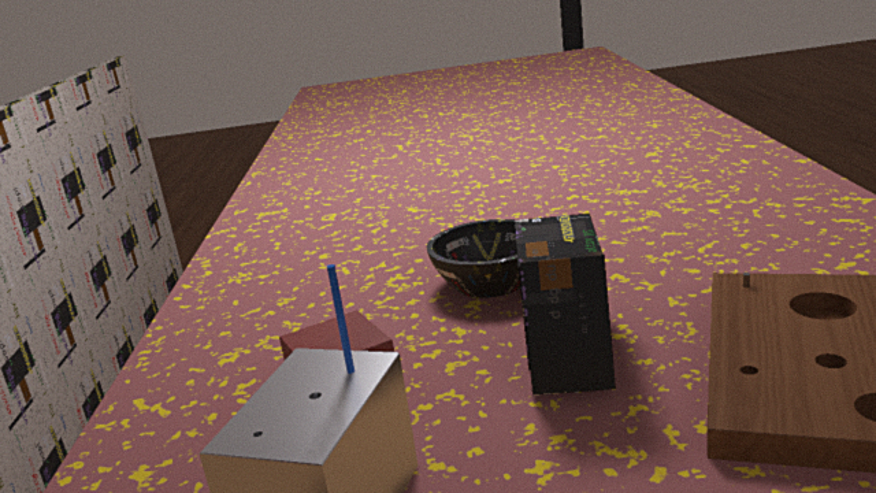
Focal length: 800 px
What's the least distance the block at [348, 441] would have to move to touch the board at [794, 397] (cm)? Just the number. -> 15
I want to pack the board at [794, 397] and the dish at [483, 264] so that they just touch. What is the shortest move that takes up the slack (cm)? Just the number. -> 12
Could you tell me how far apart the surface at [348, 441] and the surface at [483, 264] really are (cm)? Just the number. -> 25
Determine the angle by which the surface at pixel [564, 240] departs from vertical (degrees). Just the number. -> 90
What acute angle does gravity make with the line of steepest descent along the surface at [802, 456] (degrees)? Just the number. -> 0
